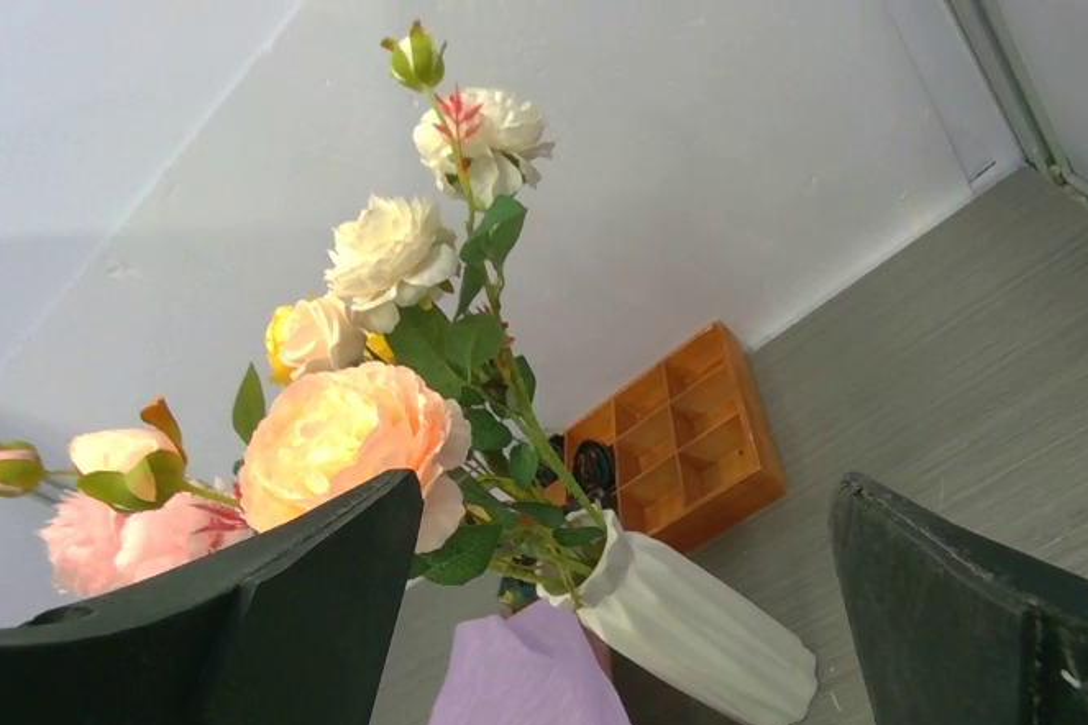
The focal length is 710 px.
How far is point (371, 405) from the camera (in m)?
0.221
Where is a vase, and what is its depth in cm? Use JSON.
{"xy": [668, 615], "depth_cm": 45.5}
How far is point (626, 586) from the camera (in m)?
0.443
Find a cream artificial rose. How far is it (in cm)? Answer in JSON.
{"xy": [393, 253], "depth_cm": 33.9}
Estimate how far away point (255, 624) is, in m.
0.086
